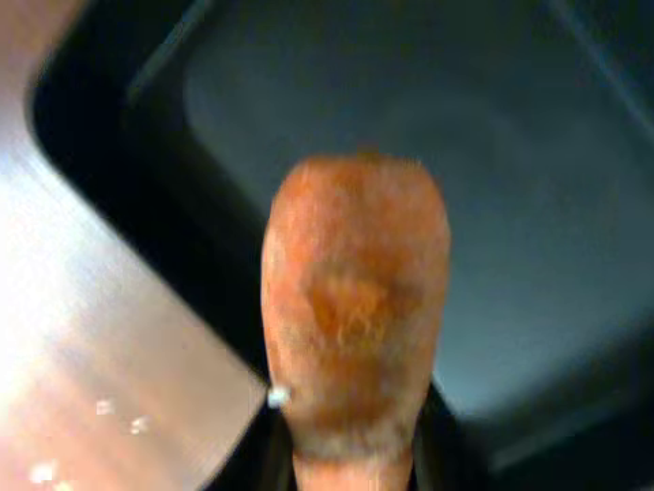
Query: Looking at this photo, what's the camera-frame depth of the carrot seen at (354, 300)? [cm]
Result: Roughly 6.9 cm from the viewpoint.
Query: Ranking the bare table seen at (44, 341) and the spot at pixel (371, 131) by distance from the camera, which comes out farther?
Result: The bare table seen at (44, 341) lies farther out.
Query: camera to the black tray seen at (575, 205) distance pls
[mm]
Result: 171 mm.
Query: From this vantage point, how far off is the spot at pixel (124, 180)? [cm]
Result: About 20.1 cm from the camera.
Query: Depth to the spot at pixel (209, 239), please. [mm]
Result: The spot at pixel (209, 239) sits about 212 mm away.
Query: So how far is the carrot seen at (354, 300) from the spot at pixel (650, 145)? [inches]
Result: 6.1 in
